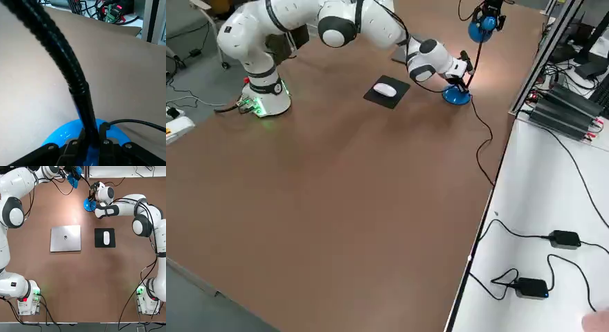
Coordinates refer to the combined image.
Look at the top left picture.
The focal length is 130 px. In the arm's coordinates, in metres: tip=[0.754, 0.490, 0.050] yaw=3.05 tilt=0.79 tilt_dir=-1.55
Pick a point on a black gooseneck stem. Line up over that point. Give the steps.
Black gooseneck stem: pixel (61, 61)
Spot straight below the gripper: (95, 130)
Gap right in the picture ≈ 0.004 m
Gap up in the picture ≈ -0.007 m, after correcting for the viewing angle (in raw pixels, the point is above the landing spot)
Picture right, in the arm's axes = (cos(yaw), sin(yaw)) = (cos(3.05), sin(3.05)) = (-0.996, 0.091)
Picture up, in the arm's axes = (-sin(yaw), cos(yaw)) = (-0.091, -0.996)
Move = gap right × picture right + gap up × picture up = 0.004 × (-0.996, 0.091) + (-0.007) × (-0.091, -0.996) = (-0.003, 0.007) m
Target = tip + move = (0.754, 0.490) + (-0.003, 0.007) = (0.751, 0.497) m
Distance to move = √((-0.003)² + 0.007²) = 0.008 m
Lined up before the move (within 0.02 m)? 0.008 < 0.02, so yes
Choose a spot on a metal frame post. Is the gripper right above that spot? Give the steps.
Metal frame post: pixel (153, 21)
Spot straight below the gripper: (95, 130)
Gap right in the picture ≈ 0.109 m
Gap up in the picture ≈ 0.195 m
Picture right, in the arm's axes = (cos(yaw), sin(yaw)) = (cos(3.05), sin(3.05)) = (-0.996, 0.091)
Picture up, in the arm's axes = (-sin(yaw), cos(yaw)) = (-0.091, -0.996)
Move = gap right × picture right + gap up × picture up = 0.109 × (-0.996, 0.091) + 0.195 × (-0.091, -0.996) = (-0.126, -0.184) m
Target = tip + move = (0.754, 0.490) + (-0.126, -0.184) = (0.628, 0.306) m
Distance to move = √((-0.126)² + (-0.184)²) = 0.223 m
Lined up (within 0.02 m)? 0.223 ≥ 0.02, so no
